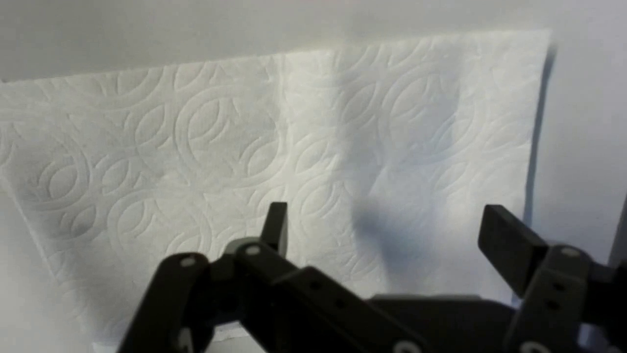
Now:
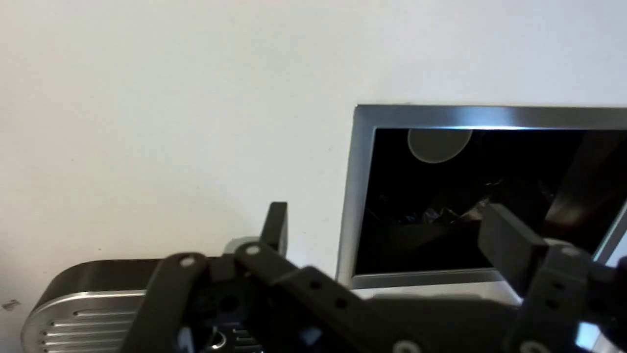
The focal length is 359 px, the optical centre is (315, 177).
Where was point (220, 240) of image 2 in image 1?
hidden
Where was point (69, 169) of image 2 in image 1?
hidden
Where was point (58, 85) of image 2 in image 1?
[328, 209]
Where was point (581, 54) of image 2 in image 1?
out of view
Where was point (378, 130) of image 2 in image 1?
out of view
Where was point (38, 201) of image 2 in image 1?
hidden
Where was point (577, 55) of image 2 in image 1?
out of view
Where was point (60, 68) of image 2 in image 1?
[333, 192]
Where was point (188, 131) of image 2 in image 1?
[449, 230]
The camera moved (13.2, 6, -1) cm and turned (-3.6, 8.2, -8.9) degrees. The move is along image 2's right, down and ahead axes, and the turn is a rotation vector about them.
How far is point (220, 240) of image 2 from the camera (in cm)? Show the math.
Match in image 1: hidden, so can't triangulate
Depth ≈ 29.9 cm
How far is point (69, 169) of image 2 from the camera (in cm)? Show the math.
Match in image 1: hidden, so can't triangulate
Depth ≈ 24.8 cm
